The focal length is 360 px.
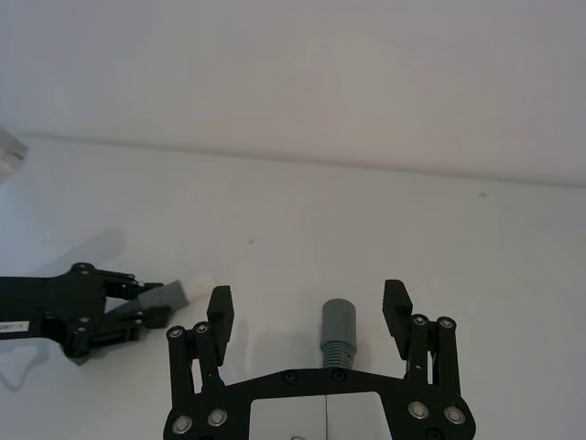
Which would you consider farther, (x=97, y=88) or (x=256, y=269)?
(x=97, y=88)

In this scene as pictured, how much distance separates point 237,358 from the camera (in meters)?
0.308

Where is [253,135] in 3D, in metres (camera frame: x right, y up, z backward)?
(-0.060, 0.123, -0.521)

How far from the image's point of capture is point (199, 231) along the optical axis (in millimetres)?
446

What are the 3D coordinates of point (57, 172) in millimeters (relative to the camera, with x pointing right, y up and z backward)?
(-375, 75, -563)

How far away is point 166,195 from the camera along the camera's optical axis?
19.88 inches

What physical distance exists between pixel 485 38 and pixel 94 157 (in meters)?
0.573

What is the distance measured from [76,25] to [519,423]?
642 millimetres

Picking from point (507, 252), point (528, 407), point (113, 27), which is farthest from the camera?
point (113, 27)

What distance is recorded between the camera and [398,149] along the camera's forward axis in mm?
475

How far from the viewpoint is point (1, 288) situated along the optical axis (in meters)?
0.262

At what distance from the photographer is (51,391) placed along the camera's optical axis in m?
0.293

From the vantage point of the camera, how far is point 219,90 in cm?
48.3

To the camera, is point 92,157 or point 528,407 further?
point 92,157

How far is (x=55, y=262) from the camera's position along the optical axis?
1.383 feet

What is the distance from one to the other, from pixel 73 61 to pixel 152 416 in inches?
19.30

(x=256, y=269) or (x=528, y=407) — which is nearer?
(x=528, y=407)

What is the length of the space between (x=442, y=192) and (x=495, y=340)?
0.676 ft

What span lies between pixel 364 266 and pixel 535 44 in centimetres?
28.0

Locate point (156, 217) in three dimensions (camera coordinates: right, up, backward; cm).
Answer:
(-18.2, 0.3, -47.3)

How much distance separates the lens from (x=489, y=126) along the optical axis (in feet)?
1.389

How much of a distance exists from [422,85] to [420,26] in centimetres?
6.4

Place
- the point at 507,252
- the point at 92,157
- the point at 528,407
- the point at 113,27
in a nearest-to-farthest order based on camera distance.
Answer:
the point at 528,407 < the point at 507,252 < the point at 113,27 < the point at 92,157
